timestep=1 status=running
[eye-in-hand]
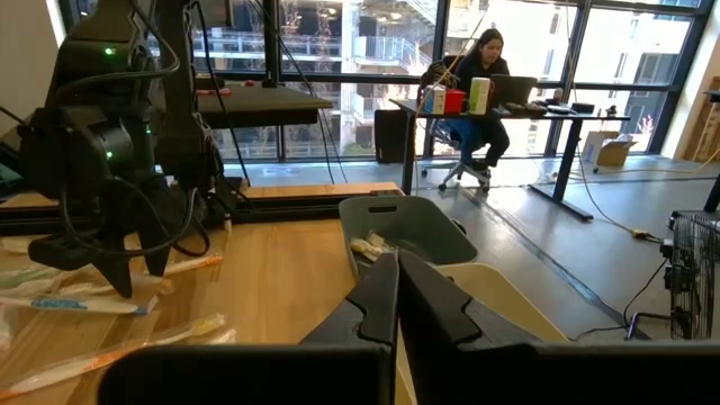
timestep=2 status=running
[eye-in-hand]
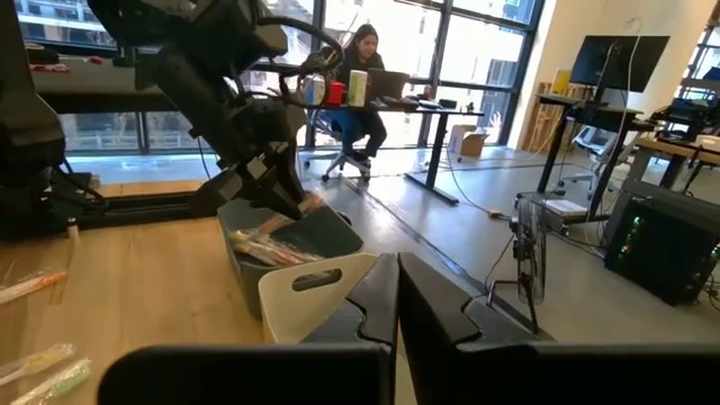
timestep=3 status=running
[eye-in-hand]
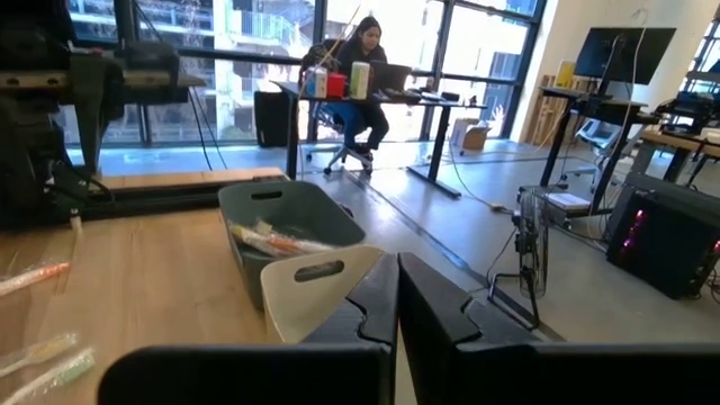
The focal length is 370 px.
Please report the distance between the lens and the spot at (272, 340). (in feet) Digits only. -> 1.1
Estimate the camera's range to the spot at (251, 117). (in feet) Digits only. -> 11.6
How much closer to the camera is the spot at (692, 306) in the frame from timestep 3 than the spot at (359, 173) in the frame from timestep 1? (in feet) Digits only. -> 4.6
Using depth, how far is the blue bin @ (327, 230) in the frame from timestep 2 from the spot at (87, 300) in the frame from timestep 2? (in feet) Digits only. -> 0.9
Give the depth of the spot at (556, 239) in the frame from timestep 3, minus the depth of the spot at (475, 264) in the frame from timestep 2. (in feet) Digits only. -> 1.3
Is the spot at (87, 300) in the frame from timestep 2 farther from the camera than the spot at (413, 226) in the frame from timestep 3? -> no
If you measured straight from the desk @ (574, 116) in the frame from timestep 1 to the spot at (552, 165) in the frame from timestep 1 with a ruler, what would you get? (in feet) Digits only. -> 5.1
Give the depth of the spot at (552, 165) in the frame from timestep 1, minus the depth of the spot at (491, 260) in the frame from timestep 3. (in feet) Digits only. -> 5.4
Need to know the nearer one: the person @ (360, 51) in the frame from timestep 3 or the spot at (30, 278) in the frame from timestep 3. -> spot at (30, 278) in the frame from timestep 3
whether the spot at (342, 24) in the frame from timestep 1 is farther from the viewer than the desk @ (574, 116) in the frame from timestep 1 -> yes
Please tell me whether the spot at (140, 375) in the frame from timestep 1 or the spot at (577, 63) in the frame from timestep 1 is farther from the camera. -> spot at (577, 63) in the frame from timestep 1
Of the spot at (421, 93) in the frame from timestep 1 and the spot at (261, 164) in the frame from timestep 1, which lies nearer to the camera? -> spot at (421, 93) in the frame from timestep 1
